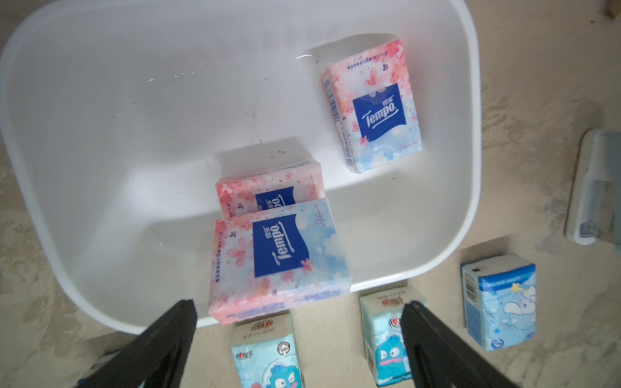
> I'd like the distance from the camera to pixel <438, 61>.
13.7 cm
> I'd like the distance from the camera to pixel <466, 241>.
21.1 cm
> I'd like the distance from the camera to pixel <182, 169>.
16.5 cm
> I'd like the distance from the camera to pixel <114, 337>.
18.5 cm
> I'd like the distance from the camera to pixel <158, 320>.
8.3 cm
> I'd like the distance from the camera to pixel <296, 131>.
17.0 cm
